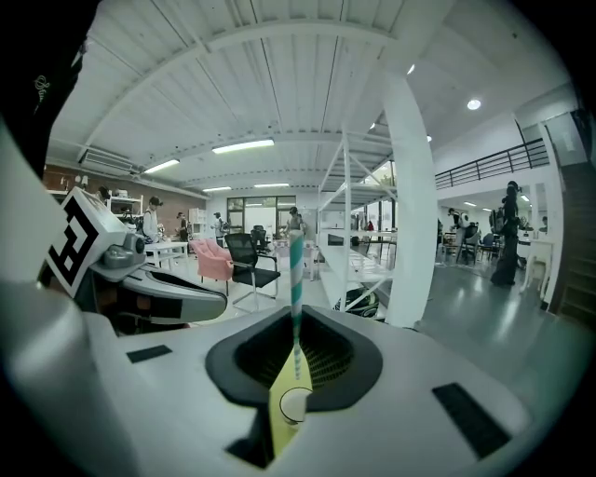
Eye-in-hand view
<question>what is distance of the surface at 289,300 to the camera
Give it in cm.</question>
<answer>About 199 cm.</answer>
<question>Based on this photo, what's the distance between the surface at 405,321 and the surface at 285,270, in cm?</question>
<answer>~271 cm</answer>
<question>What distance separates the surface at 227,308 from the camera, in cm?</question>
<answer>The depth is 168 cm.</answer>
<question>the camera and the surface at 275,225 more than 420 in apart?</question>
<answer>Nope</answer>
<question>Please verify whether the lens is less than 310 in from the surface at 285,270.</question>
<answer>Yep</answer>
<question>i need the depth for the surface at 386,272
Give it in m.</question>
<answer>Close to 1.28 m.</answer>
